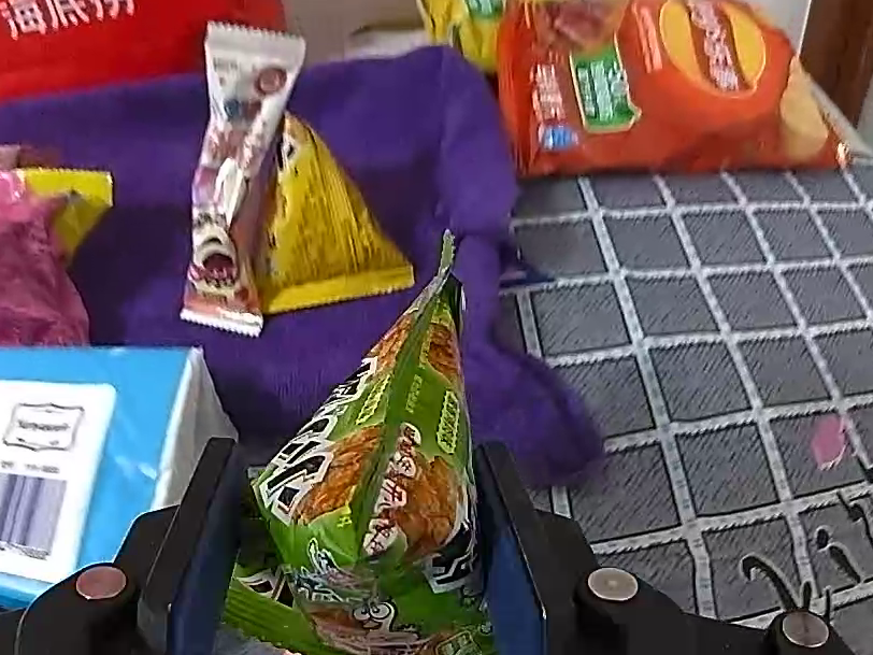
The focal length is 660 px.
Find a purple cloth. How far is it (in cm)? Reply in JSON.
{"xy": [409, 138], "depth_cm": 33.5}
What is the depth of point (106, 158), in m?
0.37
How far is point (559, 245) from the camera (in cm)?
28.3
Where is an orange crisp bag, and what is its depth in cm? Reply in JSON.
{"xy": [661, 84], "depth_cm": 29.2}
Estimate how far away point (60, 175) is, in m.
0.28
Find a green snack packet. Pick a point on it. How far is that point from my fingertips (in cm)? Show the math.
Where the fingertips would meet: at (363, 471), depth ≈ 12.9 cm
Green snack packet: at (386, 503), depth ≈ 8.6 cm
Forward = object depth - fingertip depth = 8.6 - 12.9 = -4.3 cm
Right of the fingertips ≈ 0.3 cm
Down from the fingertips ≈ -0.8 cm
Straight-line distance = √(forward² + right² + down²) = √((-4.3)² + 0.3² + (-0.8)²) = 4.4 cm
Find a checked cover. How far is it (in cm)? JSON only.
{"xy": [774, 331], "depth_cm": 23.9}
